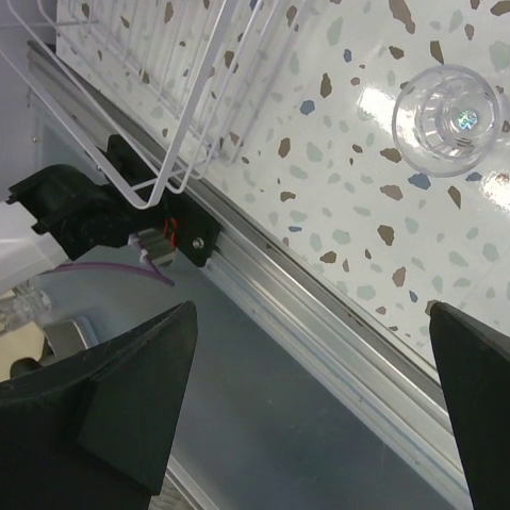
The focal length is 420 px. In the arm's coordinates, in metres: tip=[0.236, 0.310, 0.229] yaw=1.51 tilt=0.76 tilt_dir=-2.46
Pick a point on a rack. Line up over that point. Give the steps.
Rack: pixel (191, 35)
Going straight down, the gripper lands at: (469, 202)
Offset right in the image ≈ -0.285 m
Offset up in the image ≈ 0.139 m
Image right, in the arm's axes = (cos(yaw), sin(yaw)) = (cos(1.51), sin(1.51)) = (0.061, 0.998)
Image up, in the arm's axes = (-sin(yaw), cos(yaw)) = (-0.998, 0.061)
Move = offset right × image right + offset up × image up = -0.285 × (0.061, 0.998) + 0.139 × (-0.998, 0.061) = (-0.156, -0.276) m
Target = tip + move = (0.236, 0.310) + (-0.156, -0.276) = (0.080, 0.034) m
Distance to move = √((-0.156)² + (-0.276)²) = 0.317 m
Lined up before the move (within 0.02 m)? 0.317 ≥ 0.02, so no
